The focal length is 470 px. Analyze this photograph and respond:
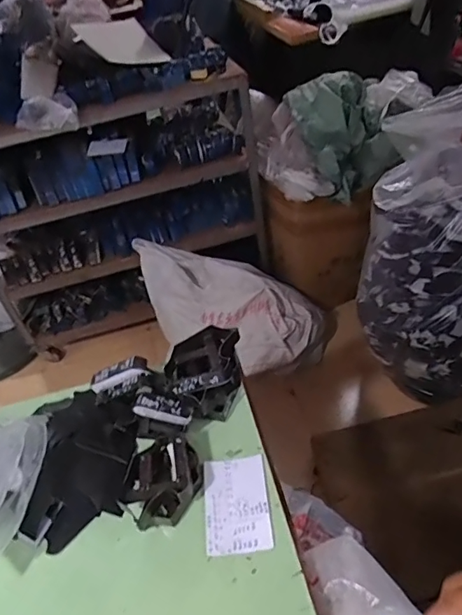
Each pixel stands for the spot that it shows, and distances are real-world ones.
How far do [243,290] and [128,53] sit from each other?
2.913ft

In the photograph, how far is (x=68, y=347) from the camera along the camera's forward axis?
2046 millimetres

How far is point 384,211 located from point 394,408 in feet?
2.829

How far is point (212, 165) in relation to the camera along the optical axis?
1.660 meters

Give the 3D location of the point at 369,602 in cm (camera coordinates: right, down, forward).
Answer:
(19.2, 40.9, 64.8)

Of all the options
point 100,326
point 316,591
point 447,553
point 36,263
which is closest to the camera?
point 316,591

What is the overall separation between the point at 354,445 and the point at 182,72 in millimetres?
1261

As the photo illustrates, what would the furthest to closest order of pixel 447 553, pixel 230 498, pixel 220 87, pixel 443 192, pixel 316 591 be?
pixel 220 87 > pixel 447 553 > pixel 443 192 > pixel 230 498 > pixel 316 591

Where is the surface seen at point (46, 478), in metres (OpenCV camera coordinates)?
(-0.315, 0.291, 0.798)

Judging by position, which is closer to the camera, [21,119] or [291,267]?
[21,119]

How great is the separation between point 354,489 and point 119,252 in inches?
47.50

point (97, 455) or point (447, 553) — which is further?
point (447, 553)

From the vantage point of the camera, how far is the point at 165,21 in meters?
1.438

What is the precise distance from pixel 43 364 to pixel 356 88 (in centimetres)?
163.2

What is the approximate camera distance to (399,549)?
1342 mm

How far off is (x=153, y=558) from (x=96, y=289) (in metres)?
1.454

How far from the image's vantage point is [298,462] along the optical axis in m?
1.697

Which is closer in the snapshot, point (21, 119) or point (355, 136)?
point (21, 119)

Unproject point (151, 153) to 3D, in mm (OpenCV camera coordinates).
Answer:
(-282, -548, 1664)

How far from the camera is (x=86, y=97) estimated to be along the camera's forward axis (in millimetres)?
1447

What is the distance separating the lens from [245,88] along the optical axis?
1.474m

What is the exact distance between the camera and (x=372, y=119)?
1611mm

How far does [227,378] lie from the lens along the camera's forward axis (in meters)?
0.828
